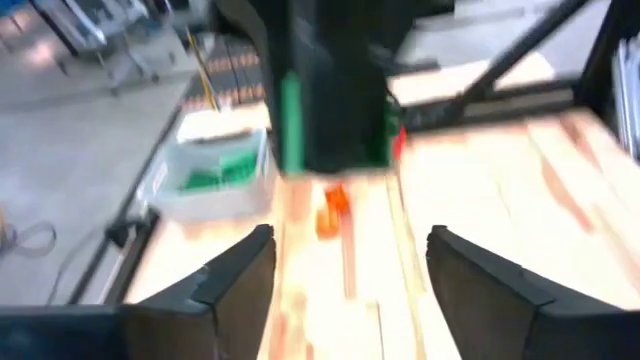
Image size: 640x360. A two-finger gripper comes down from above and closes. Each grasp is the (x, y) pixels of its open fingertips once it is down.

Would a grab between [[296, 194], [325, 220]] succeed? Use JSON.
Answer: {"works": false, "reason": "finger_hits_object"}

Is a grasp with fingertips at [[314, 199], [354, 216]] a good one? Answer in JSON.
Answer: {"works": true}

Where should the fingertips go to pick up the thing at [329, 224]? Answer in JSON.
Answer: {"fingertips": [[312, 221], [353, 201]]}

